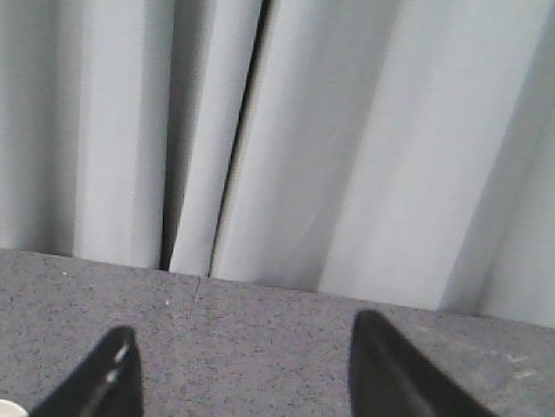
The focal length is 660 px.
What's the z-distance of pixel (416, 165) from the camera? 63.1 cm
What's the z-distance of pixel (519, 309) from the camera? 72.2 cm
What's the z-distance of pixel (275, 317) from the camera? 63.2 cm
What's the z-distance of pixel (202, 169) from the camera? 61.2 cm
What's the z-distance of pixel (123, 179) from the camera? 62.2 cm
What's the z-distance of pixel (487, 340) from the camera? 65.1 cm
